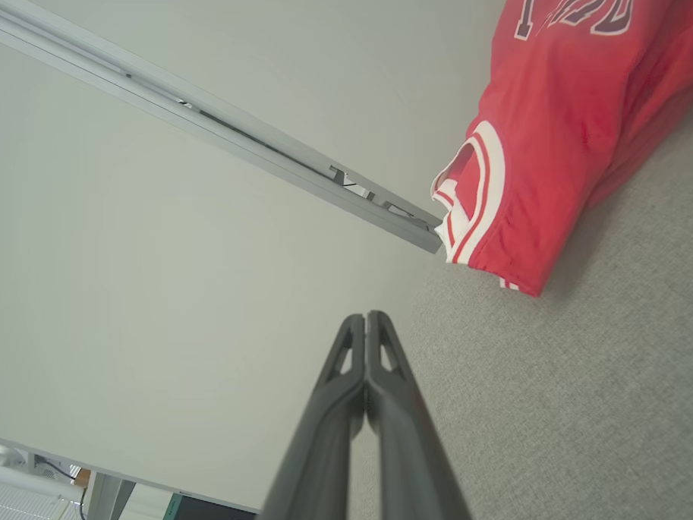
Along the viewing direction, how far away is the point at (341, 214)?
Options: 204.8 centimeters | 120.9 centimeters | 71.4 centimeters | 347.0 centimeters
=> 71.4 centimeters
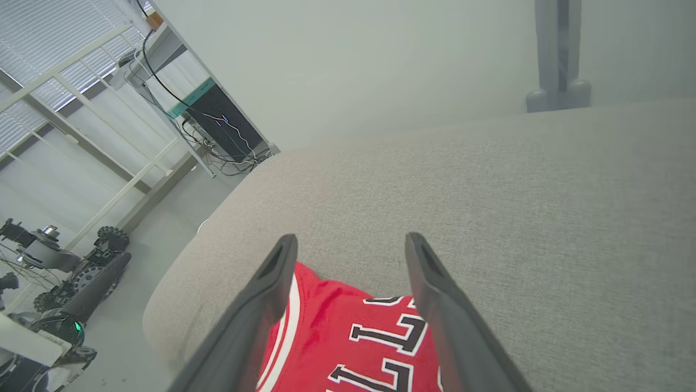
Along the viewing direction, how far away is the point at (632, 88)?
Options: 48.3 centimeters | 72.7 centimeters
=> 48.3 centimeters
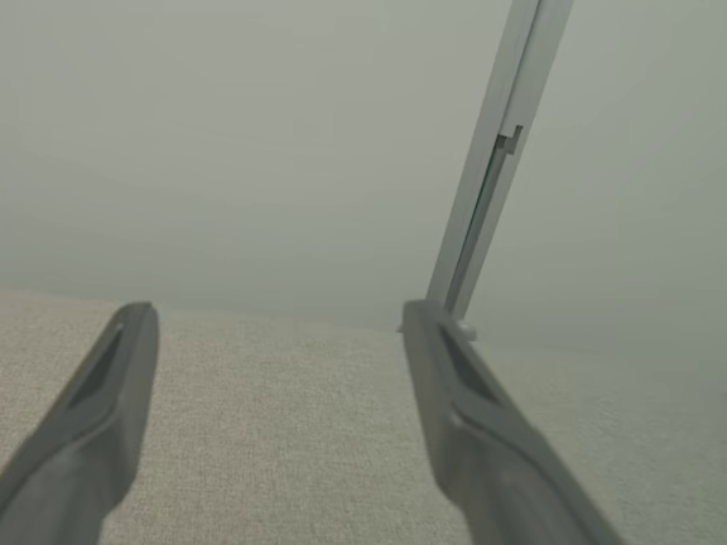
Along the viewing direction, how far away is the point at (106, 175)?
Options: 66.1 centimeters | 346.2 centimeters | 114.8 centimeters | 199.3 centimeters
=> 66.1 centimeters
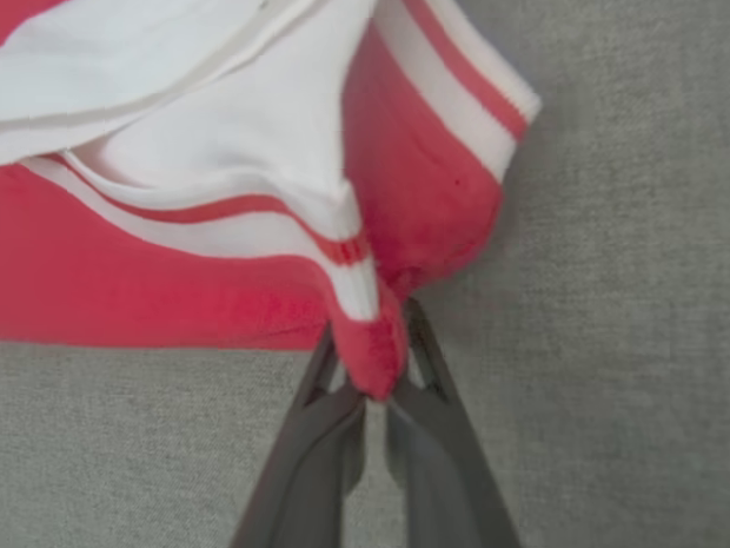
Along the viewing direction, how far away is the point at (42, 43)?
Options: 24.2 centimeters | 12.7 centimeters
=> 12.7 centimeters
